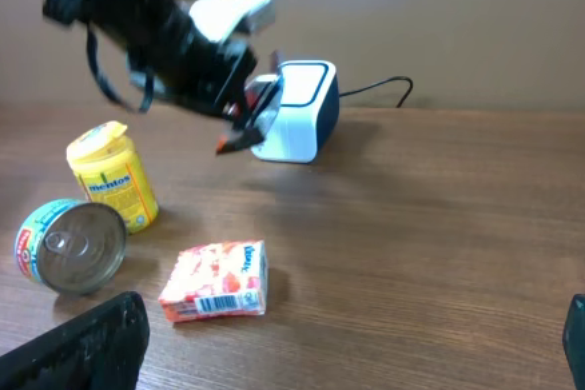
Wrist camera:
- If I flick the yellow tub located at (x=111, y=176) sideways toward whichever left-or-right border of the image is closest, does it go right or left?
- left
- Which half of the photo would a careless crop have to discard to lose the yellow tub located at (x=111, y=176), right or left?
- left
